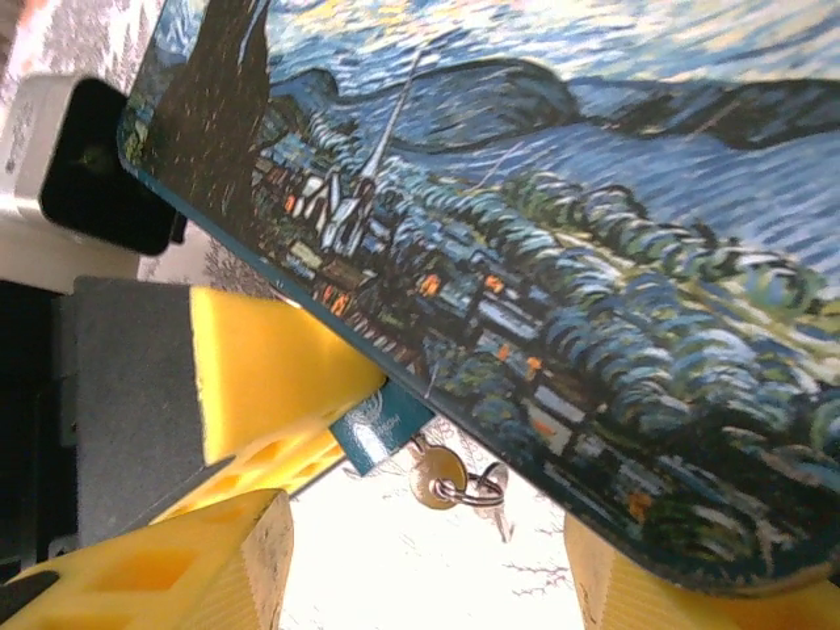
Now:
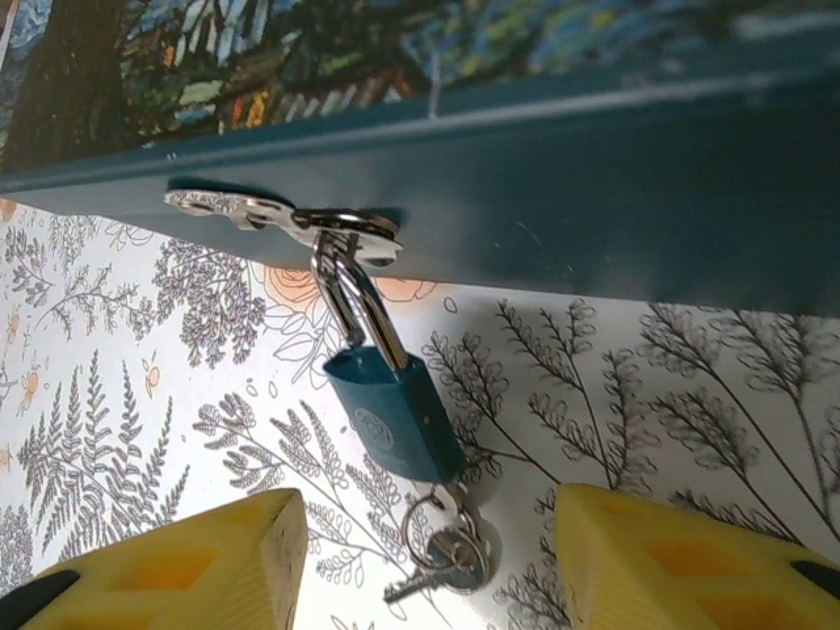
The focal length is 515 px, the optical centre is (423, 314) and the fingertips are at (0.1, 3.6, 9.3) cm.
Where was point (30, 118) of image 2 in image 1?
[170, 137]
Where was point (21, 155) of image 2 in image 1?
[160, 166]
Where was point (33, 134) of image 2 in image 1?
[172, 157]
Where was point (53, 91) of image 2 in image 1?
[193, 132]
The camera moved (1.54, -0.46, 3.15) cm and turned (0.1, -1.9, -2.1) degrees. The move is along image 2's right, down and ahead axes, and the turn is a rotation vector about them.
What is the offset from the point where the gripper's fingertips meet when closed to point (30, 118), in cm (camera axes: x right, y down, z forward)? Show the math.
Match in image 1: (170, 137)
Lens distortion: small
With the camera's turn undone = (170, 137) rotated by (-0.1, 1.9, 2.1) degrees = (197, 132)
Disparity in x = 197 - 30 = 167 px
Pixels from centre = 197 - 423 = -226 px
Depth = (focal length * move right - pixels from centre * move ahead) / disparity = (515 * 1.54 - (-226) * 3.15) / 167 = (793.1 - (-711.9)) / 167 = 1505 / 167 = 9.0 cm
Right of the camera: about -7.0 cm
Down from the camera: about -3.5 cm
Offset = (right, down, depth) - fingertips = (-7.0, -3.5, 9.0) - (0.1, 3.6, 9.3) = (-7.1, -7.1, -0.3) cm
Would the fingertips close on that exact spot? no
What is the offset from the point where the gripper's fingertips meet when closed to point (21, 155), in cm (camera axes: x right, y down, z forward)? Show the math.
Match in image 1: (160, 166)
Lens distortion: small
With the camera's turn undone = (160, 166) rotated by (-0.1, 1.9, 2.1) degrees = (187, 160)
Disparity in x = 187 - 21 = 166 px
Pixels from centre = 187 - 423 = -236 px
Depth = (focal length * move right - pixels from centre * move ahead) / disparity = (515 * 1.54 - (-236) * 3.15) / 166 = (793.1 - (-743.4)) / 166 = 1536.5 / 166 = 9.3 cm
Right of the camera: about -7.4 cm
Down from the camera: about -2.9 cm
Offset = (right, down, depth) - fingertips = (-7.4, -2.9, 9.3) - (0.1, 3.6, 9.3) = (-7.5, -6.5, 0.0) cm
Would the fingertips close on that exact spot? no
